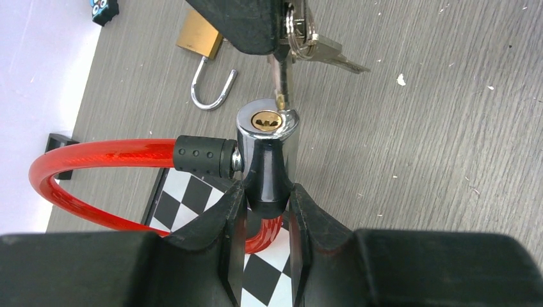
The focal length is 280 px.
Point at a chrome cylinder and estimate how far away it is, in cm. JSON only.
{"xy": [268, 147], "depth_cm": 10.0}
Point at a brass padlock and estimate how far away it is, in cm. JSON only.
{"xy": [200, 38], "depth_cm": 34.0}
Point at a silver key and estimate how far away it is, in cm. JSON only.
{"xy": [326, 48], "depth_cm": 9.5}
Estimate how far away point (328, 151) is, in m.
0.261
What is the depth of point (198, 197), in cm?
30.5
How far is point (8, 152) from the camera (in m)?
0.451
